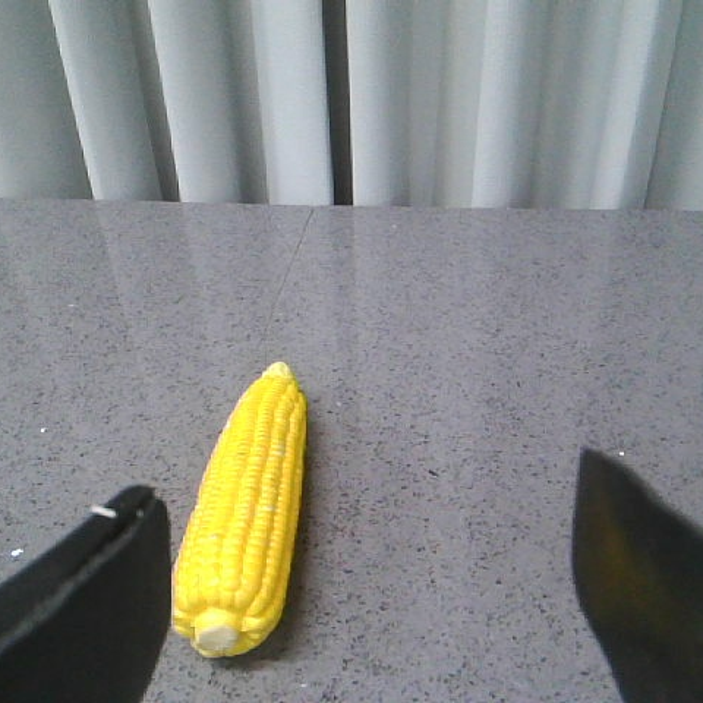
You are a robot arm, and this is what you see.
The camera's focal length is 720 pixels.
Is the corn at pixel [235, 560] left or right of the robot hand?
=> left
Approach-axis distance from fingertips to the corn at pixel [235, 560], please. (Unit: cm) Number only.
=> 14.1
